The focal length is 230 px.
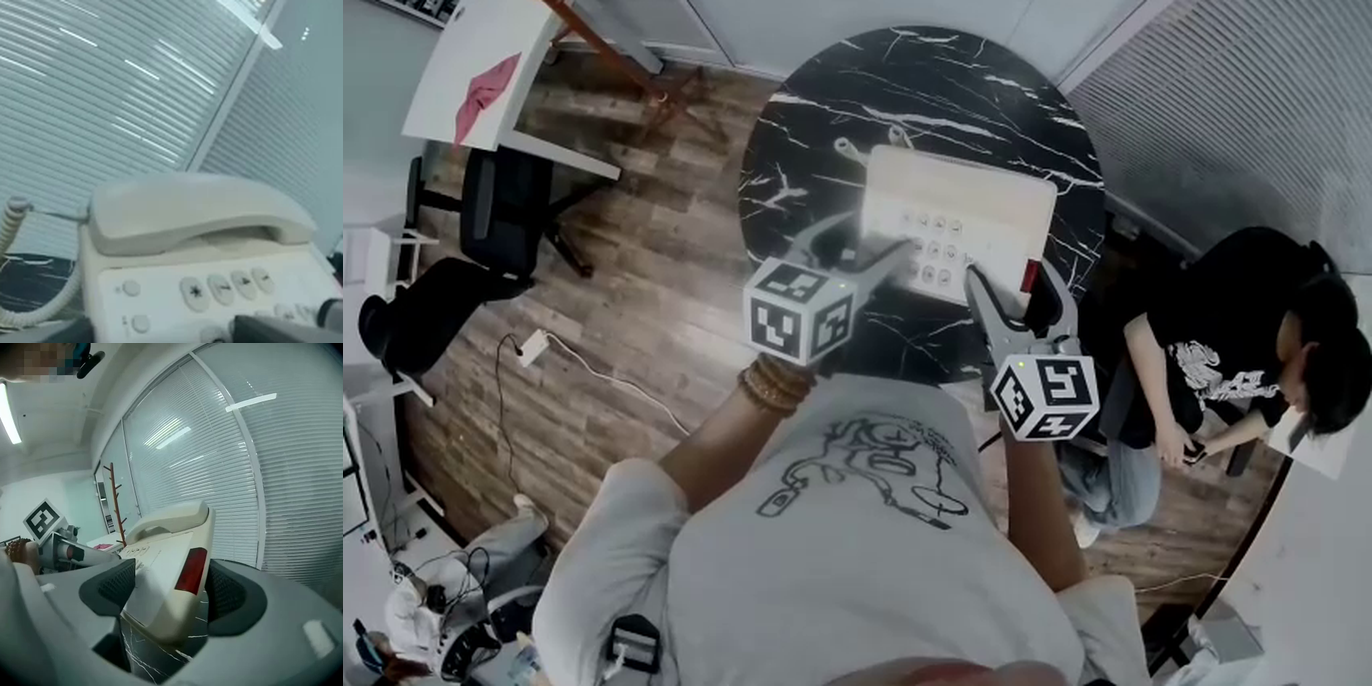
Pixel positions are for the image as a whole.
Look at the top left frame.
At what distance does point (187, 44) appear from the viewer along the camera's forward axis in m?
0.716

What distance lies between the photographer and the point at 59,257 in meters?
0.688

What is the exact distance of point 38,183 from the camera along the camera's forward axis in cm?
63.1

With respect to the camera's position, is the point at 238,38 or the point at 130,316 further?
the point at 238,38

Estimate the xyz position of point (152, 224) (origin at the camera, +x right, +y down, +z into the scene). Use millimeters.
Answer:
(-8, 23, 99)

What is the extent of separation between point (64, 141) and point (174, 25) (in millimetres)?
487

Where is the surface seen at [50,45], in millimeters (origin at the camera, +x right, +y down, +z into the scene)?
(-328, -363, 578)

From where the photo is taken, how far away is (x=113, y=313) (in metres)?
0.081

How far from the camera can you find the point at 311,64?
0.903m

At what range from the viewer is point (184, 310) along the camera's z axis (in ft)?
0.292

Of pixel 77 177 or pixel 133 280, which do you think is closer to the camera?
pixel 133 280

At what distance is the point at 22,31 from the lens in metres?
0.535

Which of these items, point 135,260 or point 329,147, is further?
point 329,147

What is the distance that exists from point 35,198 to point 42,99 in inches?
11.55

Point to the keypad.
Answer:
(232, 325)

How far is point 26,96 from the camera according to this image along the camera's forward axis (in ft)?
1.887

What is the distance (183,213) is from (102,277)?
45mm

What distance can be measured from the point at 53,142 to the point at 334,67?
47.30 inches
